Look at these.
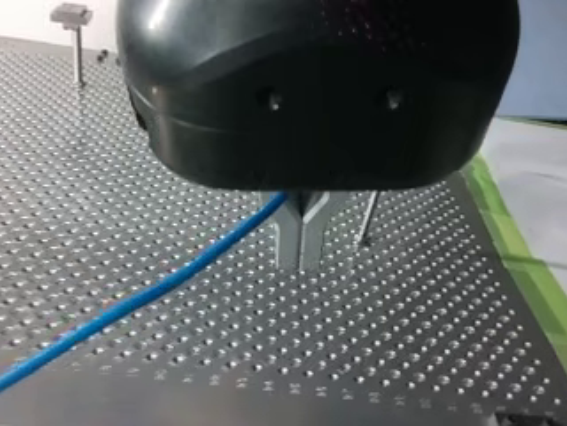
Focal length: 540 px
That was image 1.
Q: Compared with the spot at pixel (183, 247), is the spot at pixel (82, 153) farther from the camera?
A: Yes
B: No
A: A: Yes
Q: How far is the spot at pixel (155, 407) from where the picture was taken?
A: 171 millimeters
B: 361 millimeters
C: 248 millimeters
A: B: 361 millimeters
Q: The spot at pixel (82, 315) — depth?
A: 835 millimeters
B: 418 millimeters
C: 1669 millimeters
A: B: 418 millimeters
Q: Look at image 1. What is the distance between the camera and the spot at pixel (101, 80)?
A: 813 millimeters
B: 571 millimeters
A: A: 813 millimeters
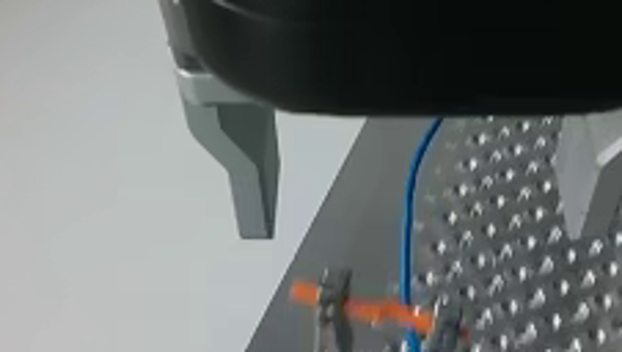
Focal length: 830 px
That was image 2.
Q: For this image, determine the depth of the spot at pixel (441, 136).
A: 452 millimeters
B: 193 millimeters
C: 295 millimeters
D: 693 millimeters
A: A: 452 millimeters
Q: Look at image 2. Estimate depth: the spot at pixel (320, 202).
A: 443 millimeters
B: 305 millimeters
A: A: 443 millimeters
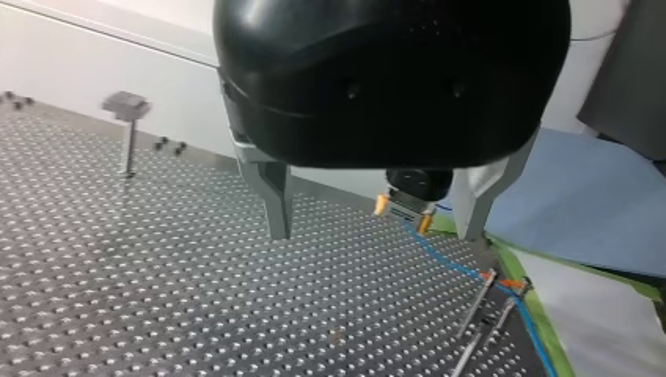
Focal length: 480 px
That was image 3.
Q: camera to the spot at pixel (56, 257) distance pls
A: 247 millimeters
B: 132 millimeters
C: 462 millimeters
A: C: 462 millimeters
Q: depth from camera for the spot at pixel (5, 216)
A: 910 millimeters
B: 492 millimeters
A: B: 492 millimeters
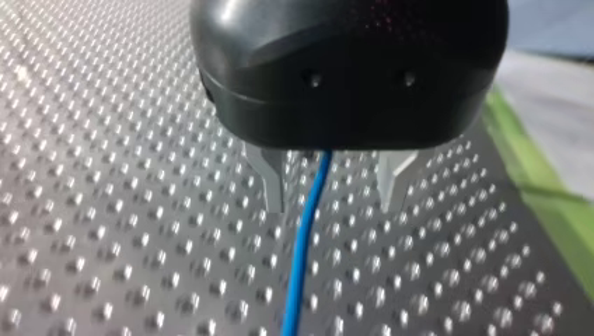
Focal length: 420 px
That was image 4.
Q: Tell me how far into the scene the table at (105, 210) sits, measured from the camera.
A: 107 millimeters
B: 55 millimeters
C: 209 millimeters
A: C: 209 millimeters
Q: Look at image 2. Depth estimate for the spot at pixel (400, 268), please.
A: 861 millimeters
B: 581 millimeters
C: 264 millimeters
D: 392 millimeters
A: D: 392 millimeters
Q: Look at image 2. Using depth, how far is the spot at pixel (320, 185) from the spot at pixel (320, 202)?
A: 14 millimeters
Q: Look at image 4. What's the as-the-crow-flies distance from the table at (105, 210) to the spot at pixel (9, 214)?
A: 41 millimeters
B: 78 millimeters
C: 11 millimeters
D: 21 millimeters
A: A: 41 millimeters
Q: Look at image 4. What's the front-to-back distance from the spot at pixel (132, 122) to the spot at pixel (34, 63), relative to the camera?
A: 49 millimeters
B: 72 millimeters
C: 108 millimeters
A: A: 49 millimeters
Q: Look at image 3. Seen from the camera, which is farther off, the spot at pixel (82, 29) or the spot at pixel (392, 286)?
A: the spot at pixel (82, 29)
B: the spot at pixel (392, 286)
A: A: the spot at pixel (82, 29)
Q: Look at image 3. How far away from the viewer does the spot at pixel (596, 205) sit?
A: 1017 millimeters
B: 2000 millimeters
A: A: 1017 millimeters
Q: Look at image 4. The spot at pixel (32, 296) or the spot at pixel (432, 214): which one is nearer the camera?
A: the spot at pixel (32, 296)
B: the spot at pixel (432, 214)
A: A: the spot at pixel (32, 296)
